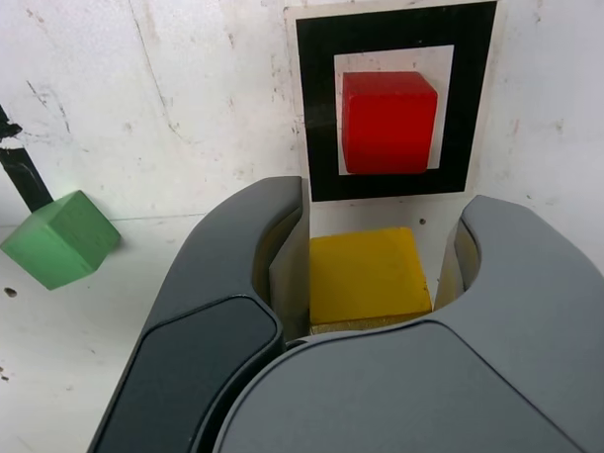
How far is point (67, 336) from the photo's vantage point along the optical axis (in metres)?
0.34

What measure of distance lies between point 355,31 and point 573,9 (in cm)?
10.4

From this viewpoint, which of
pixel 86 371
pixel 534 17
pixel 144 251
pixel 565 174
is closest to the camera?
pixel 534 17

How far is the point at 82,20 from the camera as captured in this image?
0.19 metres

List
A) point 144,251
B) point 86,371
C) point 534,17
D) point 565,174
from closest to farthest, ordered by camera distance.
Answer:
point 534,17 < point 565,174 < point 144,251 < point 86,371

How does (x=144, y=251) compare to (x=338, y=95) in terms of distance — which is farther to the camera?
(x=144, y=251)

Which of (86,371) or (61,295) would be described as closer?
(61,295)

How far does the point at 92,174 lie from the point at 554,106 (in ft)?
0.91

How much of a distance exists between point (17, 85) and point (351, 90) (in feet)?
0.60

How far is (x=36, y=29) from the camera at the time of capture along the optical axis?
0.19 meters

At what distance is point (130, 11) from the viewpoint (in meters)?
0.19

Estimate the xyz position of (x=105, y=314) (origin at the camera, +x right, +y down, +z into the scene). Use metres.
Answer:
(-0.165, 0.073, 0.318)

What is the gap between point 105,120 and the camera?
22.2 cm

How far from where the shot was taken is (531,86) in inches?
8.16

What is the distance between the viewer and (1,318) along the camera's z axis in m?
0.33

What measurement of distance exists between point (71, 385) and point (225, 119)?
1.087 ft

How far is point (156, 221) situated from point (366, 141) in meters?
0.16

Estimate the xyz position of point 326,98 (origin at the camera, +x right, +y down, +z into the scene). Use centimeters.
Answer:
(1.4, -7.0, 21.3)

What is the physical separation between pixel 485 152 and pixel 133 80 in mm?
205

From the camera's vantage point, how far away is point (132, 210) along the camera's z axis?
25.8 cm

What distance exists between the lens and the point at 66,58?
202mm

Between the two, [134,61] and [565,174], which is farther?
[565,174]

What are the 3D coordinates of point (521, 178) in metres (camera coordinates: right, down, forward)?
(0.136, -0.030, 0.239)
